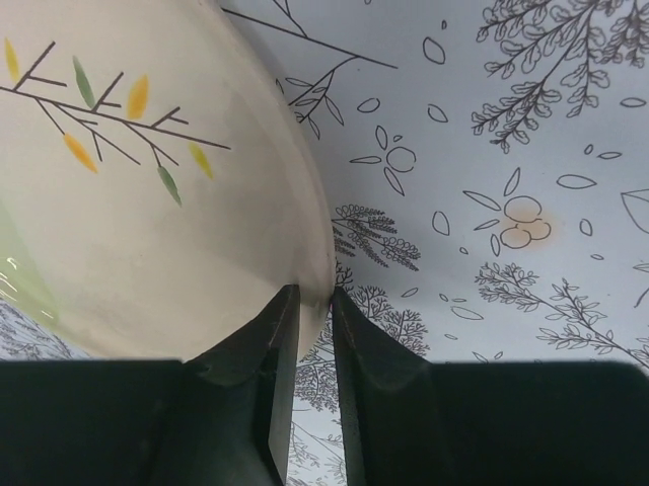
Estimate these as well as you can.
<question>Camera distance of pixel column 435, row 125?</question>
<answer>About 10.5 centimeters.</answer>
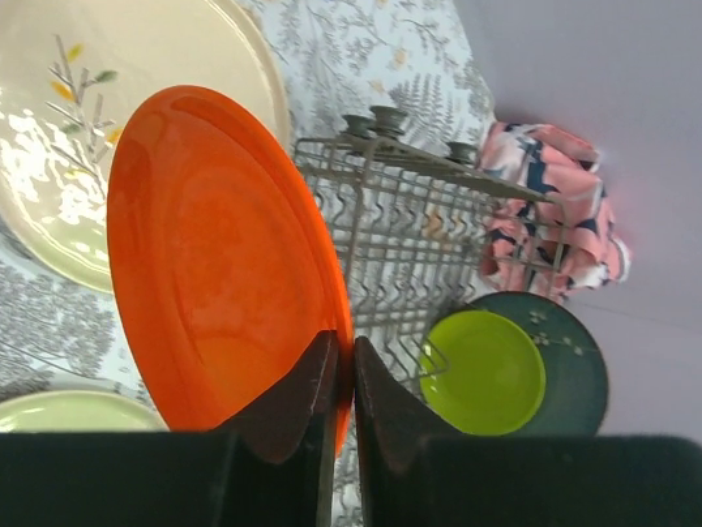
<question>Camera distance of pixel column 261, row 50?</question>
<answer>About 37.8 centimeters.</answer>
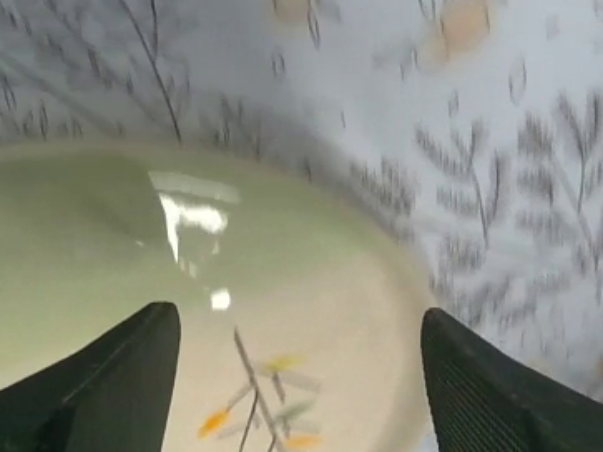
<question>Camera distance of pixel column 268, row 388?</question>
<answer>About 20.9 centimeters.</answer>
